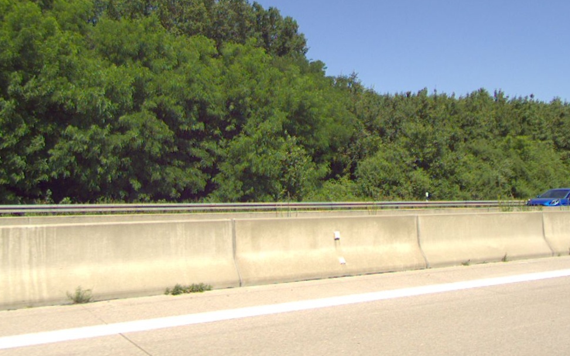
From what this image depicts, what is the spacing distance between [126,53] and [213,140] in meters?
7.56

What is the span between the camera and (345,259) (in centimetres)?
859

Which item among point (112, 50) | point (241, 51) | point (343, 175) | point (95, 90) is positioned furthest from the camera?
point (343, 175)

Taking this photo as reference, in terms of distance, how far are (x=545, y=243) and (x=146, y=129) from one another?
75.2ft

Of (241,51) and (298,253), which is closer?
(298,253)

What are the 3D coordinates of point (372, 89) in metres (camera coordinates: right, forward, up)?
(10.86, 74.24, 10.75)

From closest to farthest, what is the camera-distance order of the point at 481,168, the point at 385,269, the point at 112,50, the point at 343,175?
the point at 385,269
the point at 112,50
the point at 343,175
the point at 481,168

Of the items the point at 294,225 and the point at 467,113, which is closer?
the point at 294,225

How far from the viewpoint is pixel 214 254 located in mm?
7369

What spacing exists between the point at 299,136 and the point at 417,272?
34.3m

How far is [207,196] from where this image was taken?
3523cm

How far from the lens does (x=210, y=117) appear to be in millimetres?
42332

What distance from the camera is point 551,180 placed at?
53.0m

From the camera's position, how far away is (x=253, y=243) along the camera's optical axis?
7782 millimetres

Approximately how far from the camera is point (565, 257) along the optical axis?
1081 cm

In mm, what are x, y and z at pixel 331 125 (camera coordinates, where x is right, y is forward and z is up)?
(3685, 47501, 4099)

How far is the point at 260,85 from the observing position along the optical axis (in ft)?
125

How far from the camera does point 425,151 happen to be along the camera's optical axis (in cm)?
4493

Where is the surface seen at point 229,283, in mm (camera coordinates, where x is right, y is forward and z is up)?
(-713, 7280, -1274)

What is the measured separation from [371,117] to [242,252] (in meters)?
45.8

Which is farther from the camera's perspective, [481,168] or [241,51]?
[481,168]

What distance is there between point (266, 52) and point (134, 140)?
13170 millimetres

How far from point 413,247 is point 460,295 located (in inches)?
93.8
